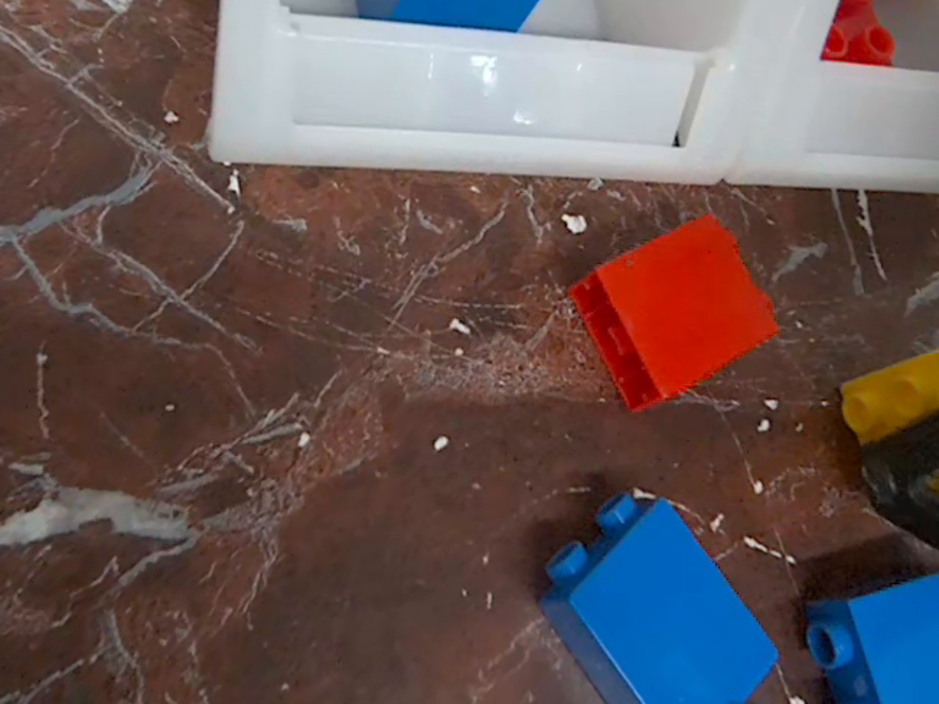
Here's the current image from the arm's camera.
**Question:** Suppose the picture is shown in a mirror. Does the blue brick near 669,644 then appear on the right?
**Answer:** no

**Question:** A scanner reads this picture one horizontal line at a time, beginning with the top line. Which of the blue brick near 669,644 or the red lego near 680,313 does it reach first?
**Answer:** the red lego

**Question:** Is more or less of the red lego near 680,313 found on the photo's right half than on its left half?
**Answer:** more

